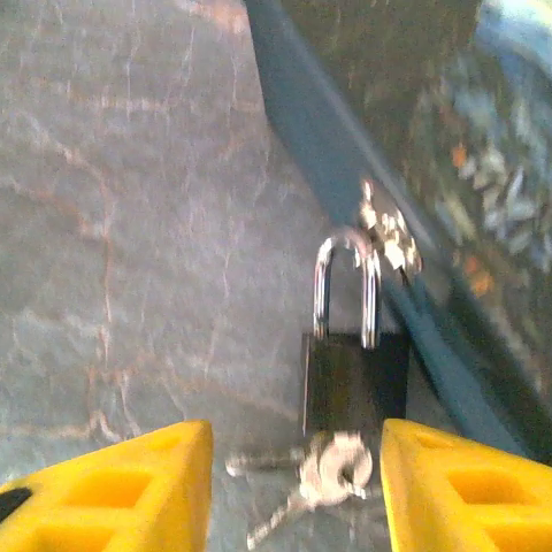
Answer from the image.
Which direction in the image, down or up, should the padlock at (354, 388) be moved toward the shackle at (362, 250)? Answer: up
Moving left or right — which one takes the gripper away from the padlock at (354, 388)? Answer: left
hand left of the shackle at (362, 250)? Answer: yep
